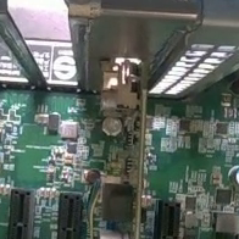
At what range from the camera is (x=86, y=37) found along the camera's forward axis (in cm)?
11.7

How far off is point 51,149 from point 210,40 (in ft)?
0.36

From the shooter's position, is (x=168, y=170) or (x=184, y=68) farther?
(x=168, y=170)

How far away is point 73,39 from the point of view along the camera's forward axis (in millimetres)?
121

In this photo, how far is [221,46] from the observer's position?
0.12 meters

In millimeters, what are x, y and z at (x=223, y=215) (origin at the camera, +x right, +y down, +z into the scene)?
(44, 41, 207)

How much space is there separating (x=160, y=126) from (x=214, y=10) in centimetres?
11.2

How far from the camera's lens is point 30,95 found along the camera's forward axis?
0.21 metres

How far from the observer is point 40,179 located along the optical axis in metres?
0.21

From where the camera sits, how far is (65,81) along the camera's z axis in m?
0.20

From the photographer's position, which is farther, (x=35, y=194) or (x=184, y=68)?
(x=35, y=194)

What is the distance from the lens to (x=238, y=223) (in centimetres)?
20.6

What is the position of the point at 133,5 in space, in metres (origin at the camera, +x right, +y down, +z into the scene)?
(0.003, -0.023, 0.101)

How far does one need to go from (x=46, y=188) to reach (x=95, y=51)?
91 millimetres

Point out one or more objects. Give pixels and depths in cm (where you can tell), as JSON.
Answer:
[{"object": "gpu", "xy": [115, 200]}, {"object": "green motherboard", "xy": [40, 140], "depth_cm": 20.7}]

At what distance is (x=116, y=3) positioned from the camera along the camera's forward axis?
10.1 cm
